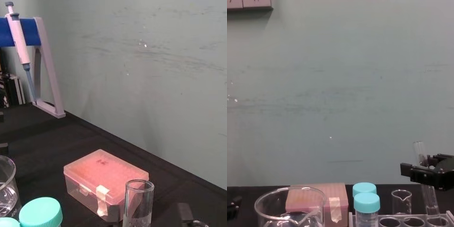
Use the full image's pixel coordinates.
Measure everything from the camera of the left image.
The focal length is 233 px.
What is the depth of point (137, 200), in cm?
13.9
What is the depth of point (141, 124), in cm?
93.2
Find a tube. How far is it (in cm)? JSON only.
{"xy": [138, 211], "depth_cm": 14.0}
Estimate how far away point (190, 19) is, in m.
0.658
